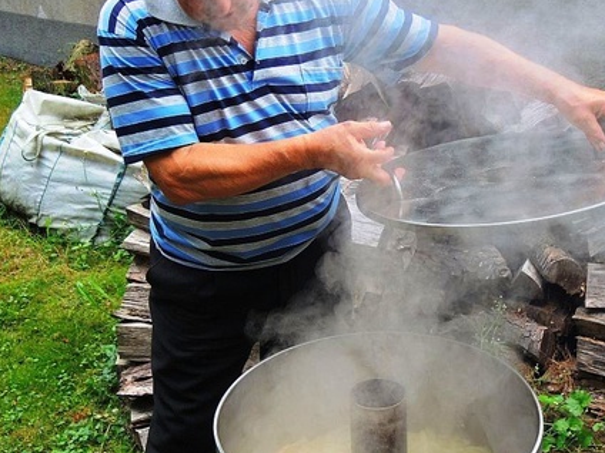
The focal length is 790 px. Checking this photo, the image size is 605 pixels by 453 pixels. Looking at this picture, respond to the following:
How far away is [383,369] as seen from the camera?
184cm

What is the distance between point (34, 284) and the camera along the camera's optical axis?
166 inches

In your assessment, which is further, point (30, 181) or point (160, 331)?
point (30, 181)

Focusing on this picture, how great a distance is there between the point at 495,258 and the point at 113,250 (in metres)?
2.35

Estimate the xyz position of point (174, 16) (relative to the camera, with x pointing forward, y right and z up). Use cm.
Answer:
(168, -28, 45)

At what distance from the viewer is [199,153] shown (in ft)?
5.43

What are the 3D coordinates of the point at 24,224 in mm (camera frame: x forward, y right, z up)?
(4903, -1716, 16)

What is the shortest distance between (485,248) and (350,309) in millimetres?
1056

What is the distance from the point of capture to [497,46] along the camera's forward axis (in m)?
2.03

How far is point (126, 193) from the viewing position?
15.0ft

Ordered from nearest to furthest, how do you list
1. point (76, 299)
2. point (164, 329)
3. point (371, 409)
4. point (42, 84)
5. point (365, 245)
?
point (371, 409), point (164, 329), point (365, 245), point (76, 299), point (42, 84)

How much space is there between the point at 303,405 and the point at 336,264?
0.42m

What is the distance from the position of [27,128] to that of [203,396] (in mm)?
3112

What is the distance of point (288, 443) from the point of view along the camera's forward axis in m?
1.91

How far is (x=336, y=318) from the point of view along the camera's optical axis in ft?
7.38

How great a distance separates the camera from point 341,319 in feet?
7.40

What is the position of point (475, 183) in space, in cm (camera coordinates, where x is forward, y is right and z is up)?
(199, 44, 11)

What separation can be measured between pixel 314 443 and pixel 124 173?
2939 millimetres

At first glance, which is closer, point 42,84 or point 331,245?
point 331,245

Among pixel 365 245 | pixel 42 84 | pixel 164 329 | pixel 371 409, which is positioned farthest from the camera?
pixel 42 84

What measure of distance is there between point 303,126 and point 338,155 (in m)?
0.33

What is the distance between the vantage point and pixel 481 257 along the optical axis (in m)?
3.10

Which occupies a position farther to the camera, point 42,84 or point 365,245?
point 42,84
